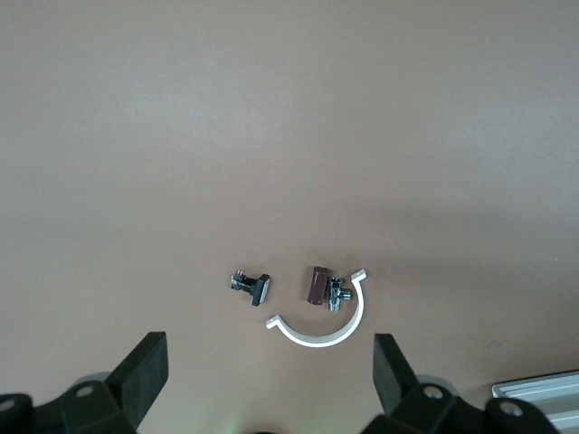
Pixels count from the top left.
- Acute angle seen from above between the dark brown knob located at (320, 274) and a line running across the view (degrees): 77°
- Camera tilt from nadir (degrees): 11°
